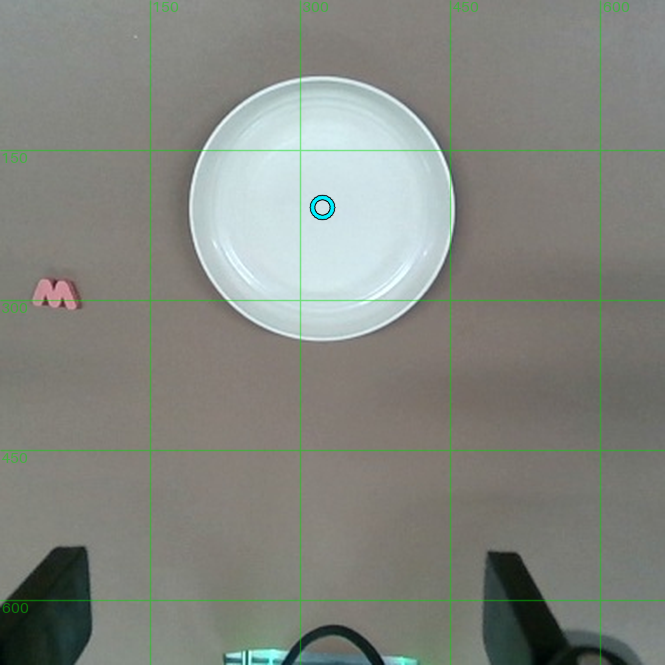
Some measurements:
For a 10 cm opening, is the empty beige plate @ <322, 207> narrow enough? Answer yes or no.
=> No.
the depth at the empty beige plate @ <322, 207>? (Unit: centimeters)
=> Approx. 52.2 cm.
